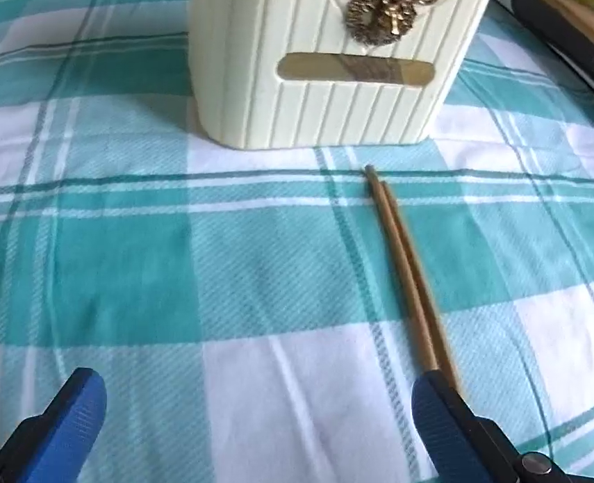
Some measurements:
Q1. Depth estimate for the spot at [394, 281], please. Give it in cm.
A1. Approximately 21.2cm.

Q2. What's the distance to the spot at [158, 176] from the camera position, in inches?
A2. Approximately 8.8in.

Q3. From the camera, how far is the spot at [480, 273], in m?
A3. Approximately 0.228m.

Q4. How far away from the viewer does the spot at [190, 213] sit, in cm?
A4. Approximately 21.4cm.

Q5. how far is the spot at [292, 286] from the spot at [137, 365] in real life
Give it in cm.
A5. Approximately 7.9cm.

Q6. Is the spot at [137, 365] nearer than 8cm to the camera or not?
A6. No.

